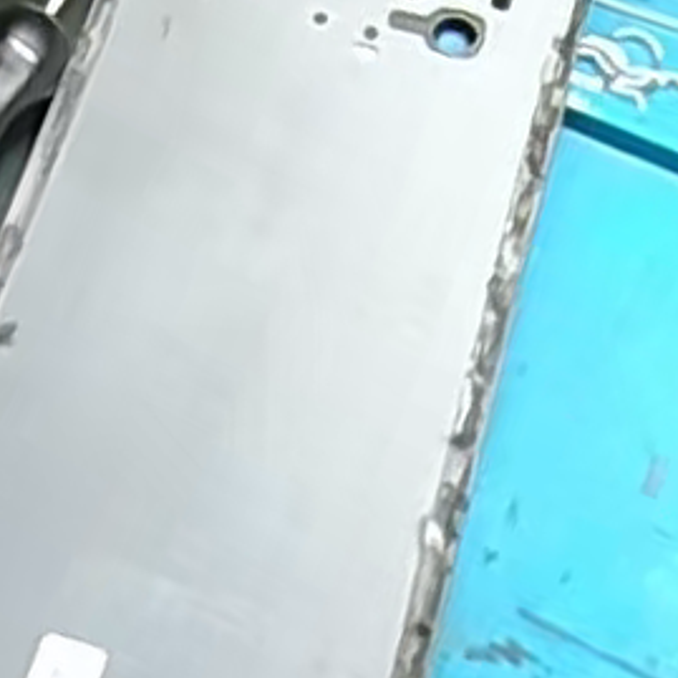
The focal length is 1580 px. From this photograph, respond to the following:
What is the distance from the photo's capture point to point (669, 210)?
0.24m

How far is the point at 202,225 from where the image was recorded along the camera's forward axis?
227 millimetres

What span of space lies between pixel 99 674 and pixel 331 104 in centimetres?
9.2

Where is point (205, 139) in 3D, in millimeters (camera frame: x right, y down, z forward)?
(-20, -30, 234)

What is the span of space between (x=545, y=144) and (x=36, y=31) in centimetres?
7.8

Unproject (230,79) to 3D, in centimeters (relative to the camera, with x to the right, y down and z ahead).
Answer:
(-1.6, -3.9, 23.9)

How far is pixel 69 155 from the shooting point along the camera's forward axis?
0.23 m

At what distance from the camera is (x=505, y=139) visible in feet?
0.78

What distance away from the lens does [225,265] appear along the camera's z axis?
0.738 feet

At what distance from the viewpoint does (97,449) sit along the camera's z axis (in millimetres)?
212

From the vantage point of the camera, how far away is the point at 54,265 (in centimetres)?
22.4

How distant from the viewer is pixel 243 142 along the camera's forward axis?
0.23 m

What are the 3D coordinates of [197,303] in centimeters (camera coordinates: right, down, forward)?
(-2.0, -0.5, 22.2)

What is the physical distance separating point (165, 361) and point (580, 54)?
8.6cm

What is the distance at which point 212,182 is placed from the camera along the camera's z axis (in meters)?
0.23
